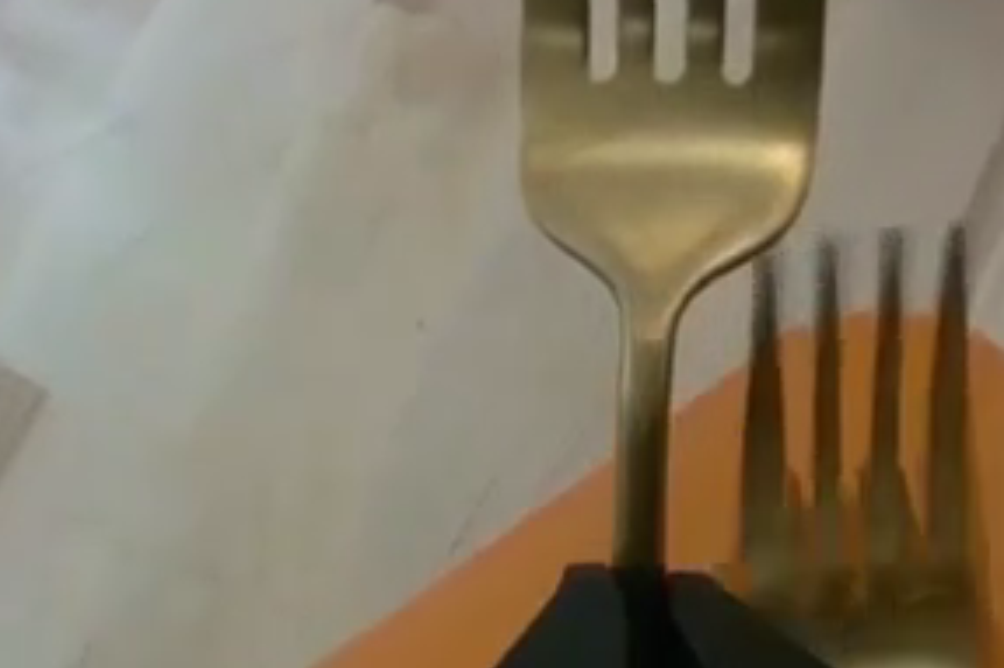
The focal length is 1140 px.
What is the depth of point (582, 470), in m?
0.189
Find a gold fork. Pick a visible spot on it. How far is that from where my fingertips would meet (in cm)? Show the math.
Where the fingertips would meet: pixel (643, 617), depth ≈ 11.0 cm
Gold fork: pixel (858, 571), depth ≈ 12.7 cm
Ahead = object depth - fingertip depth = 12.7 - 11.0 = 1.7 cm
Right of the fingertips ≈ 2.6 cm
Down from the fingertips ≈ -0.2 cm
Total distance = √(ahead² + right² + down²) = √(1.7² + 2.6² + (-0.2)²) = 3.1 cm
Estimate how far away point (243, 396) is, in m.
0.207
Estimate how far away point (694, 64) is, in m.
0.102
